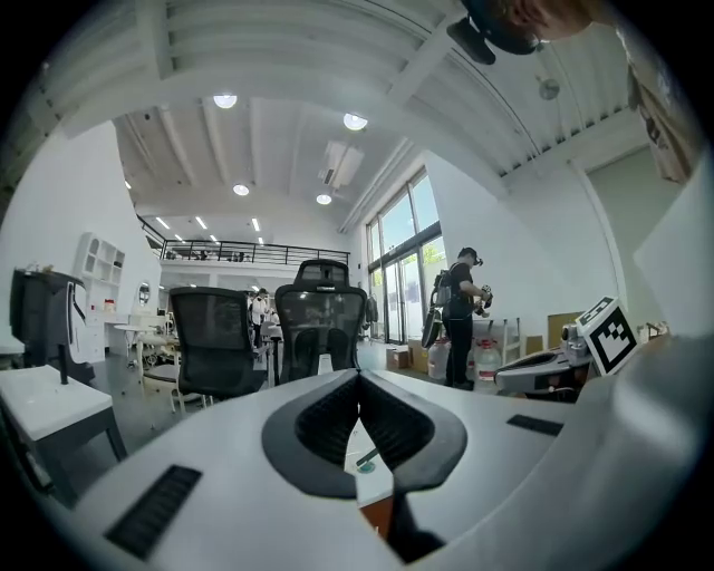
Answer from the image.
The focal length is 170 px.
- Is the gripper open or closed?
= The gripper looks closed, with its fingertips meeting.
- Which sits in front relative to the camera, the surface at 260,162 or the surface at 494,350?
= surface at 494,350
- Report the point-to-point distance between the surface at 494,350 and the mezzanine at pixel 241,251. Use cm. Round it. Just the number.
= 692
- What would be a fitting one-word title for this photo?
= Workspace
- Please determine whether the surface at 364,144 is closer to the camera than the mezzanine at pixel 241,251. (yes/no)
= yes
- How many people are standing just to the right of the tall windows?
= One person is standing just to the right of the tall windows.
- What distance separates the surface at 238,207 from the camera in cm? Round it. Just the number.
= 492
